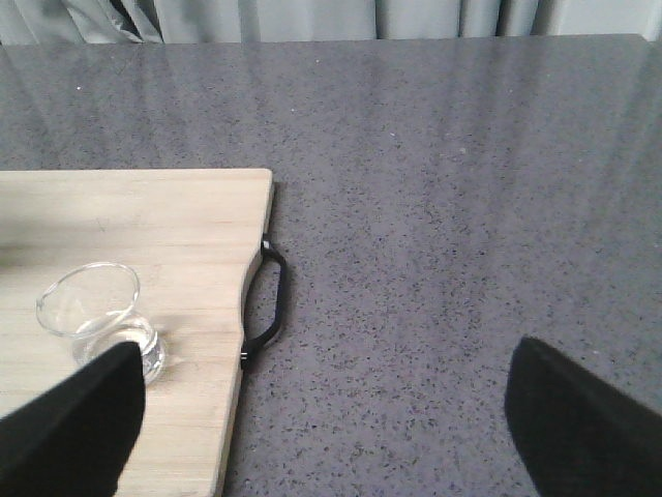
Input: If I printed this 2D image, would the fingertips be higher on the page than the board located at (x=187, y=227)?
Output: Nope.
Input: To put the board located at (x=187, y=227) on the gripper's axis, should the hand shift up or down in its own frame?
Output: Down.
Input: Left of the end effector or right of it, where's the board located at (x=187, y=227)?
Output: Left.
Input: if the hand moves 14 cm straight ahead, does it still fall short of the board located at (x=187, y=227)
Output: Yep.
